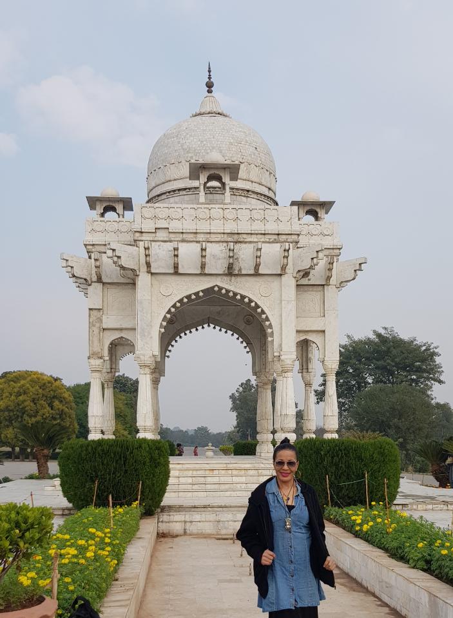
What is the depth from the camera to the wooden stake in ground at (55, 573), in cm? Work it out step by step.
Edges: (56, 552), (54, 599)
Actual size across the view ≈ 31.2 cm
Apparent size = √((56 - 54)² + (599 - 552)²) = 47 px
Focal length ≈ 640 px
Depth = focal length · actual size / apparent size = 640 · 31.2 / 47 = 424.9 cm
